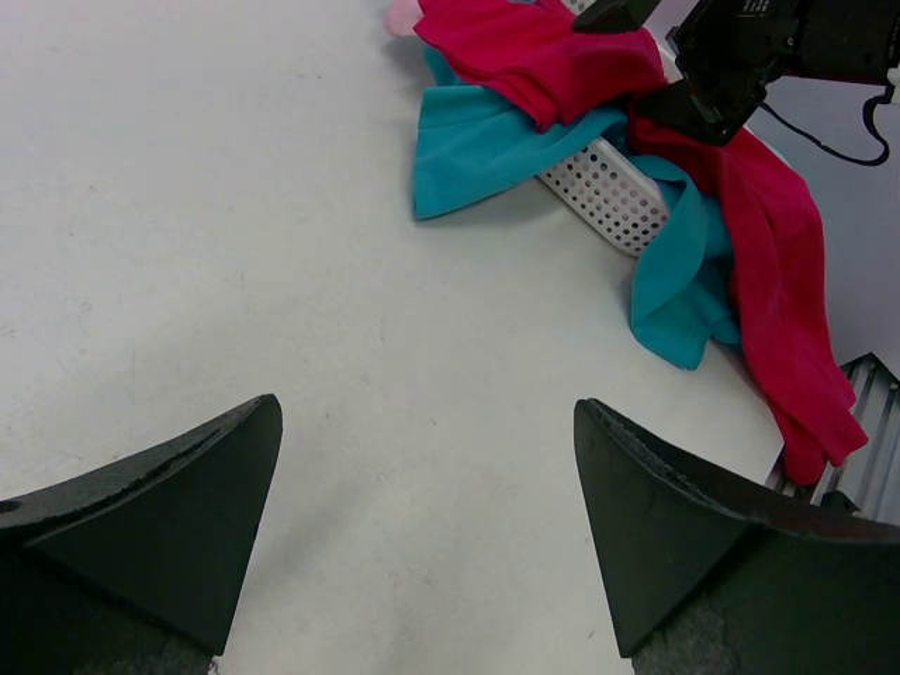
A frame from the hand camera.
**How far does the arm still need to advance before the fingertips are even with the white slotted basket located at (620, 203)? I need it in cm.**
32.5cm along the approach axis.

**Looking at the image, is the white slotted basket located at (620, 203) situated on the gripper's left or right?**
It's right for the white slotted basket located at (620, 203).

